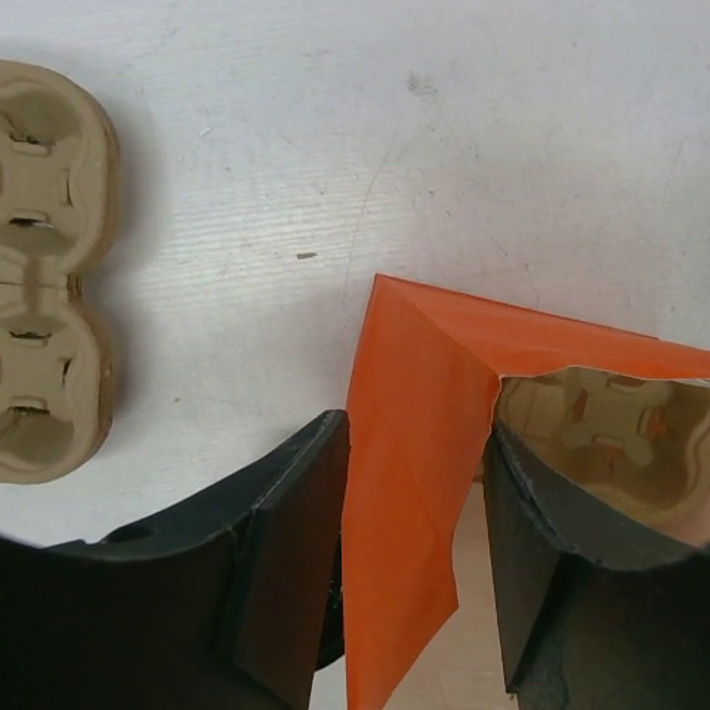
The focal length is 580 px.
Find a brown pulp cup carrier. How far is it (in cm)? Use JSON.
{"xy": [40, 144], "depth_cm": 31.7}
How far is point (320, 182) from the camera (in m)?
0.366
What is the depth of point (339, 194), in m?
0.369
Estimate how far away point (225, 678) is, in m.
0.071
